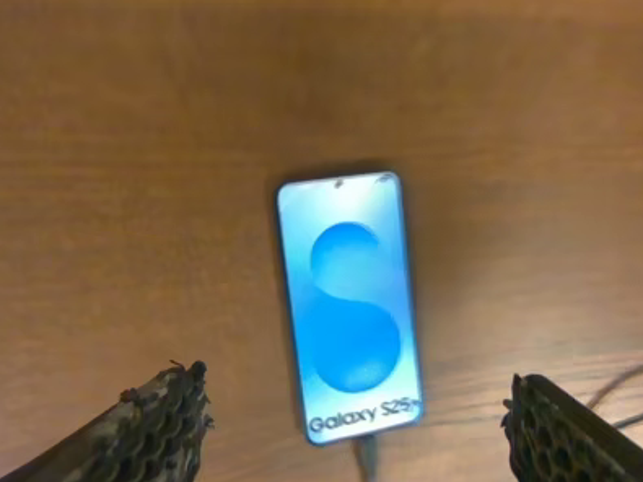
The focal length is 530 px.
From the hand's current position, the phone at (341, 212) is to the left.
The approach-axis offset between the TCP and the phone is 206 millimeters.
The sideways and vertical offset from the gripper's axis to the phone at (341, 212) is 14 millimeters to the left and 63 millimeters down.
